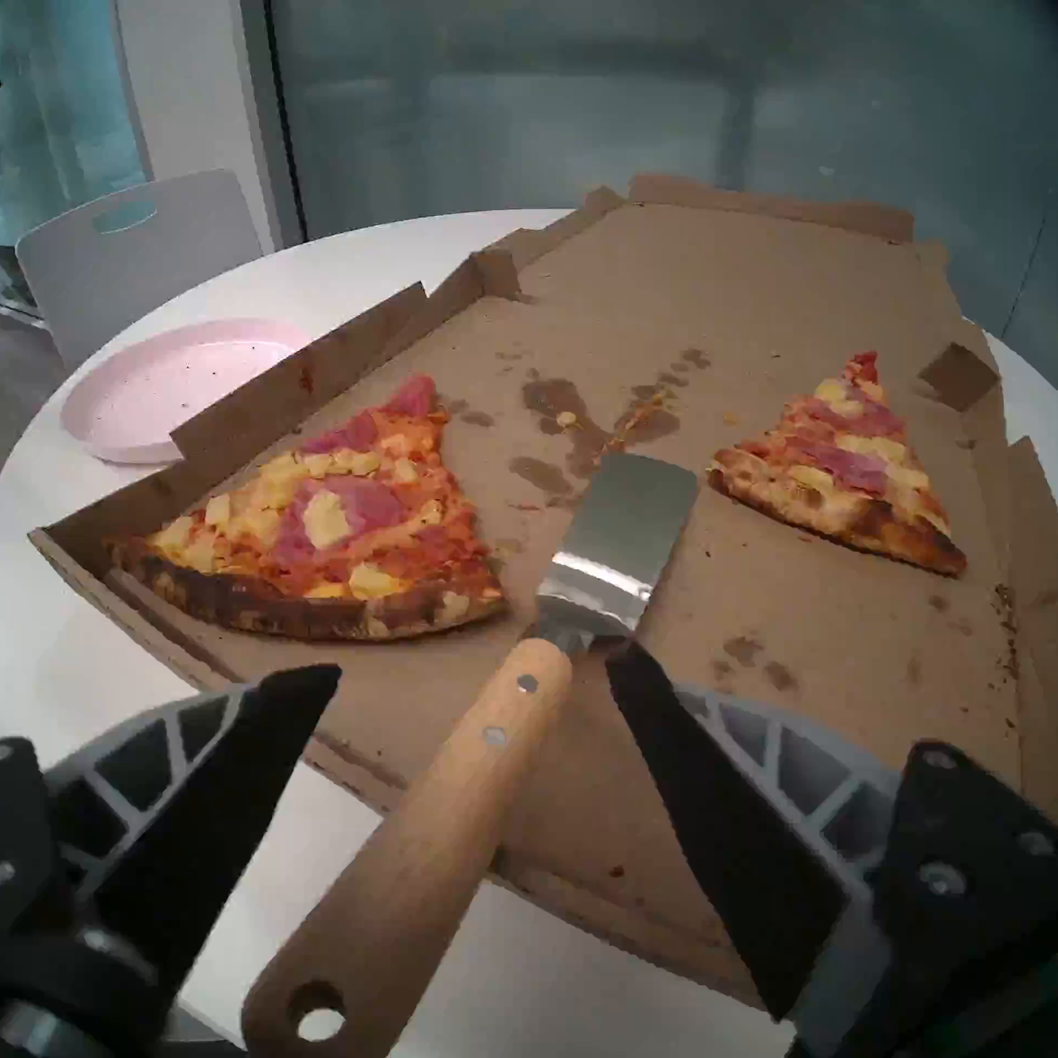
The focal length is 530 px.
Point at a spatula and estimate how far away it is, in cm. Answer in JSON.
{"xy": [363, 955], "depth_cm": 7.5}
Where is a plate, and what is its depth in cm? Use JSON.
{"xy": [125, 409], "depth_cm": 37.1}
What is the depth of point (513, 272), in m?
0.47
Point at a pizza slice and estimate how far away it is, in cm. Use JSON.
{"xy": [840, 473], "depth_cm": 26.3}
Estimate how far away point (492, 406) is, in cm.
34.5
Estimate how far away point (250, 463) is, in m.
0.31
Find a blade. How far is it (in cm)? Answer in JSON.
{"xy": [621, 537], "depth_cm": 22.3}
